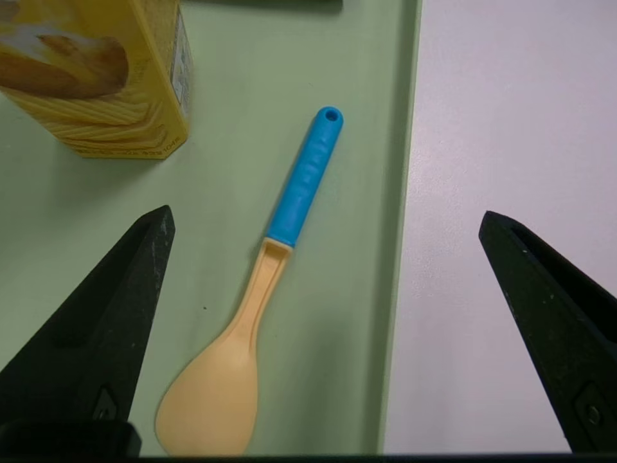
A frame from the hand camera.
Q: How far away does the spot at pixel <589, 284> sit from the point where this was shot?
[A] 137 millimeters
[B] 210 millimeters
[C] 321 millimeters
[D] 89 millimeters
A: D
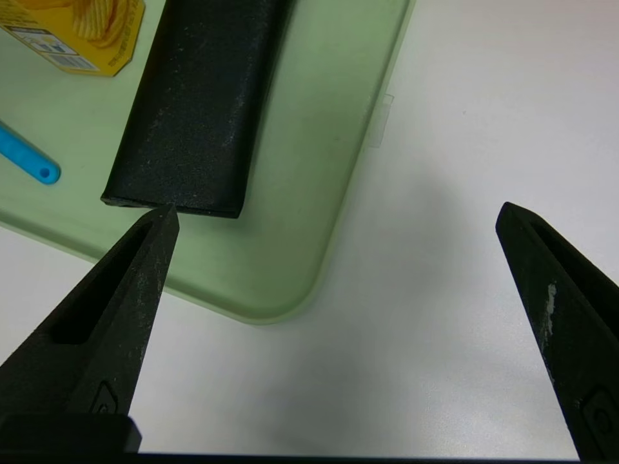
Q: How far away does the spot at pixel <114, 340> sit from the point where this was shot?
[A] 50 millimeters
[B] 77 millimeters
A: B
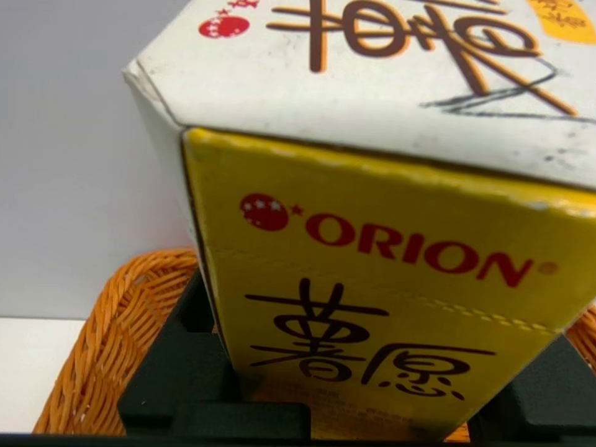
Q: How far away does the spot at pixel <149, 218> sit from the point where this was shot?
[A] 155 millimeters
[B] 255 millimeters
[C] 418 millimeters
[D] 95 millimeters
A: B
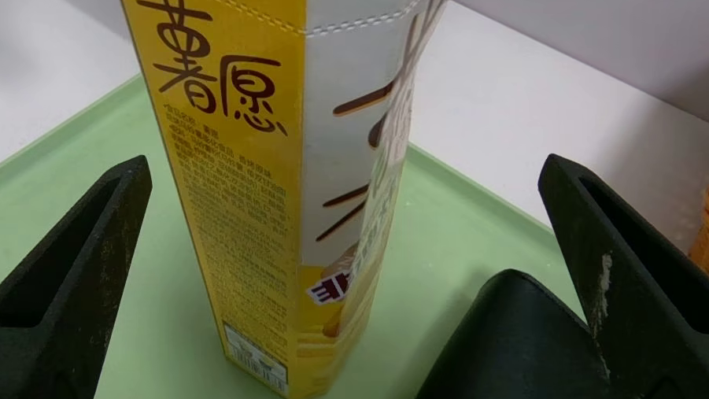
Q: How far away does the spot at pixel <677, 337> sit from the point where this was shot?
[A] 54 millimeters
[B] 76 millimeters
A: B
